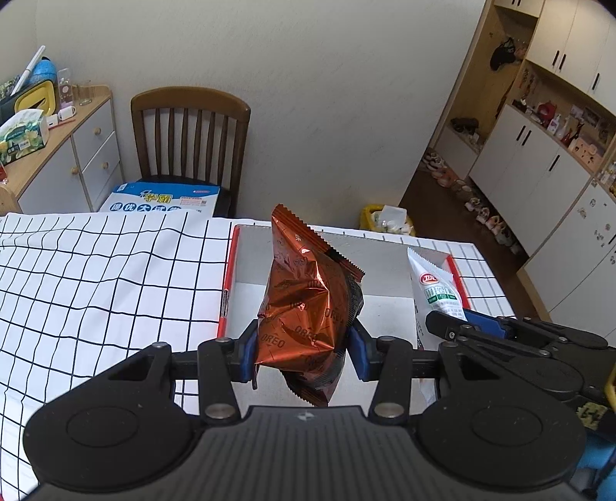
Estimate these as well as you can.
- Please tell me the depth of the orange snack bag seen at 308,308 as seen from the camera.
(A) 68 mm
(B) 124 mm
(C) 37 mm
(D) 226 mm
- (B)
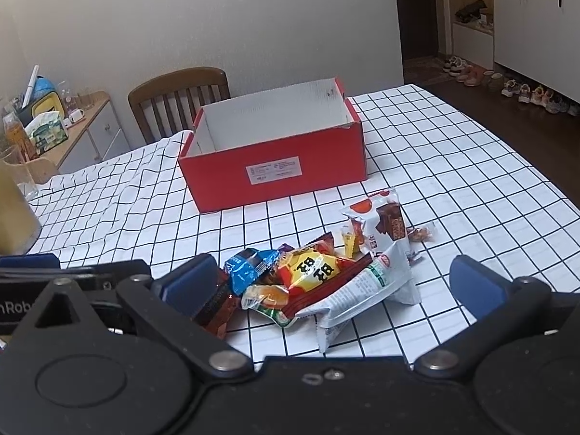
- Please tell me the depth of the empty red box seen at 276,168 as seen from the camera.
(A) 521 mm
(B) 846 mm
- (A)
